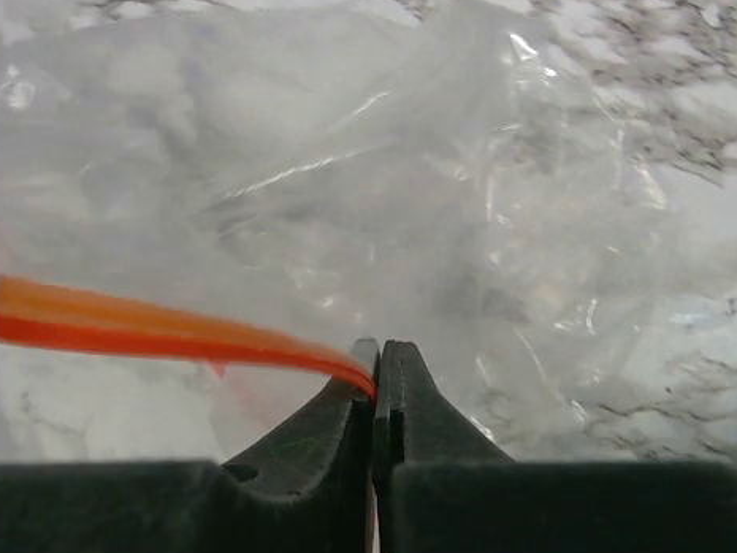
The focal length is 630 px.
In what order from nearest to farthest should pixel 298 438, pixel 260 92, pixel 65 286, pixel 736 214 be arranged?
pixel 298 438, pixel 736 214, pixel 260 92, pixel 65 286

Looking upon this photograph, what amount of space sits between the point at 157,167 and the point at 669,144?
0.308 meters

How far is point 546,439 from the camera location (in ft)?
1.079

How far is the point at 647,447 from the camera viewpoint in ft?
1.026

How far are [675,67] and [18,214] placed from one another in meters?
0.427

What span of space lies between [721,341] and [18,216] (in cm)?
44.9

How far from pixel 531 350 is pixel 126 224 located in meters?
0.270

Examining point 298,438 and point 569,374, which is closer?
point 298,438

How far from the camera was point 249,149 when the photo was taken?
0.390m

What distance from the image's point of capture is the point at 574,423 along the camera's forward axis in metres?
0.324

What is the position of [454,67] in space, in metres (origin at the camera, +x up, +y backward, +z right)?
(0.119, -0.352, 0.049)

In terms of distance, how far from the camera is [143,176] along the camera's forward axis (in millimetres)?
413

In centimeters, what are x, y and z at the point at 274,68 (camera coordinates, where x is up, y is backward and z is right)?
(12.7, -38.7, -5.7)

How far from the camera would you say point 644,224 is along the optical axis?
1.040 ft

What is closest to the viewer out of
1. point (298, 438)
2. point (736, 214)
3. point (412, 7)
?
point (298, 438)

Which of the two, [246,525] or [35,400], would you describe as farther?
[35,400]

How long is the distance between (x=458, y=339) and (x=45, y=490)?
319 millimetres

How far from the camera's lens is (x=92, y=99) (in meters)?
0.428

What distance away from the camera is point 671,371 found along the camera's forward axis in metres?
0.310

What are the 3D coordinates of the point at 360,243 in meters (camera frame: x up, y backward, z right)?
(0.019, -0.365, -0.004)

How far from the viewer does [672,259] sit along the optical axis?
0.312 metres

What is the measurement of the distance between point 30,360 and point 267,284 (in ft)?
0.601

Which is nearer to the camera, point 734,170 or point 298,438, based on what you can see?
point 298,438
